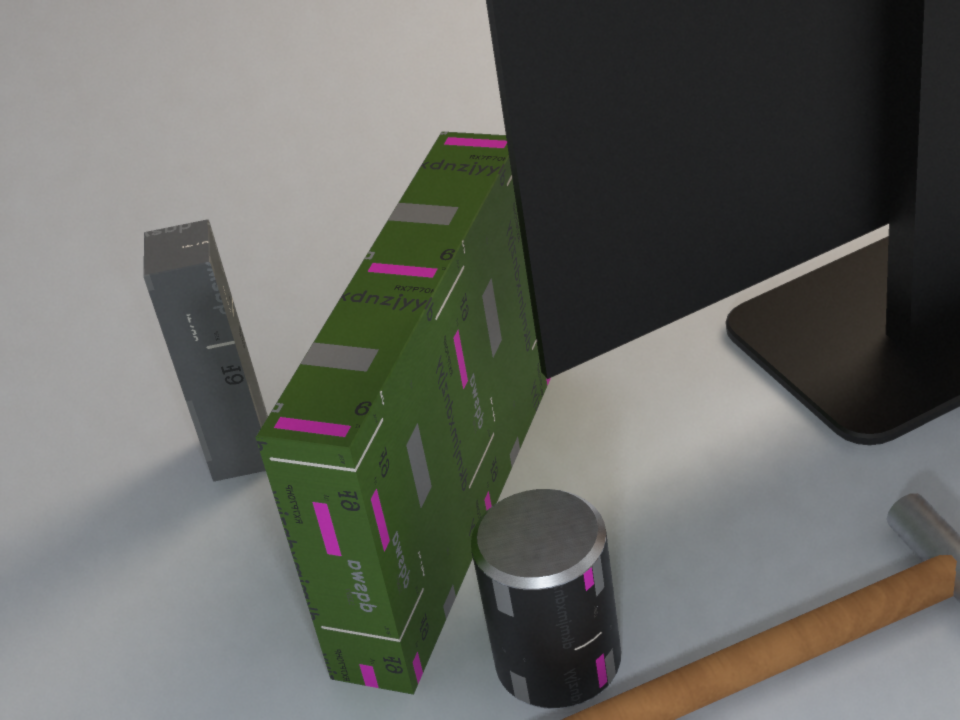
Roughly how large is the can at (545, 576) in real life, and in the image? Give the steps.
True size ≈ 12.6 cm
Endpoints: (528, 490), (571, 706)
Size in pixels = sqrt((571 - 528)^2 + (706 - 490)^2) = 220 px
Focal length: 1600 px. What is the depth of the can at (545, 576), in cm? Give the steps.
Depth = focal length * true size / size in pixels = 1600 * 12.6 / 220 = 91.6 cm
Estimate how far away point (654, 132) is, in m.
0.909
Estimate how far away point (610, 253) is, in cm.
94.3
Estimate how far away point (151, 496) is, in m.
1.094
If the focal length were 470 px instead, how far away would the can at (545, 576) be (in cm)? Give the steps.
Depth = focal length * true size / size in pixels = 470 * 12.6 / 220 = 26.9 cm
